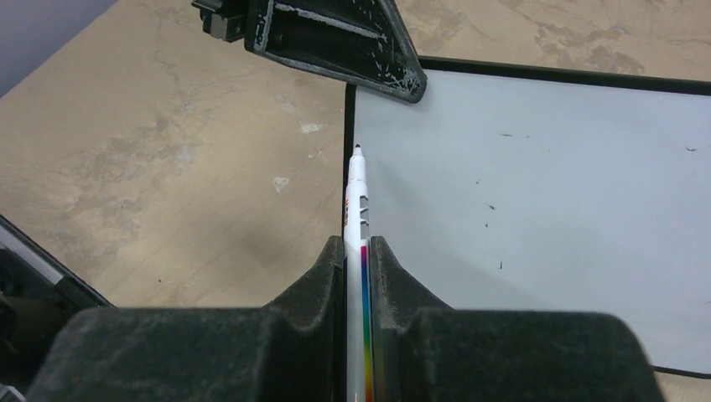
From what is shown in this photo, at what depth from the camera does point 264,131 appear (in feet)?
1.287

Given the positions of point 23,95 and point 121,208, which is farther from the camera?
point 23,95

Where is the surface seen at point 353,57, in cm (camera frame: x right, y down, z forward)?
(-0.4, -7.2, 17.5)

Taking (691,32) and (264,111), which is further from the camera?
(691,32)

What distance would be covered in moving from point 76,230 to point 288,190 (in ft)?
0.701

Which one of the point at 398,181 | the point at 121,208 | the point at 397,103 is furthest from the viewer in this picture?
the point at 121,208

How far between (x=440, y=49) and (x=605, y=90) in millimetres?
280

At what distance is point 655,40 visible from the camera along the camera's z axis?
0.424 meters

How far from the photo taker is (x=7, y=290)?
0.329 meters

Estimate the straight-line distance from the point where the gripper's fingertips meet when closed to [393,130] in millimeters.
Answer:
86

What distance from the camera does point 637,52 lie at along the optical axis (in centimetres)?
41.9

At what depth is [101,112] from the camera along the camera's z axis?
40.6 centimetres

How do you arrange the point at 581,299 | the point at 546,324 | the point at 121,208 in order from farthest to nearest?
1. the point at 121,208
2. the point at 581,299
3. the point at 546,324

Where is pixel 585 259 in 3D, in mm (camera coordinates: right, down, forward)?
(145, 34, 235)

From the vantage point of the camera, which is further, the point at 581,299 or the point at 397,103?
the point at 581,299

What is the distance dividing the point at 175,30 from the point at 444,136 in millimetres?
408

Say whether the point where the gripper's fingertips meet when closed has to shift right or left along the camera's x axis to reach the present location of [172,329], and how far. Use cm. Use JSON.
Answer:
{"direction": "left", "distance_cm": 1.6}

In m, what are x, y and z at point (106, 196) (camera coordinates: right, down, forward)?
(-0.262, -0.011, 0.369)

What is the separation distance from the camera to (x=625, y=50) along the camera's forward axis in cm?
42.0

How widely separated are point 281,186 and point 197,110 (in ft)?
0.453

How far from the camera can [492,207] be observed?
0.743ft

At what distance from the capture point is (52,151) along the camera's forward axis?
1.278 ft

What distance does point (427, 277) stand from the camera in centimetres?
26.0

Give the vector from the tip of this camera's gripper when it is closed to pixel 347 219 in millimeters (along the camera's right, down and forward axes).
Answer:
(-5, -10, 0)

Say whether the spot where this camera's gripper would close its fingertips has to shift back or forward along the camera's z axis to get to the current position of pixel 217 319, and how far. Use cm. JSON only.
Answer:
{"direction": "back", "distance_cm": 11.5}

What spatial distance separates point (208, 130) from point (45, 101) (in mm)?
201

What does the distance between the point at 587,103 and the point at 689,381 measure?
0.905 ft
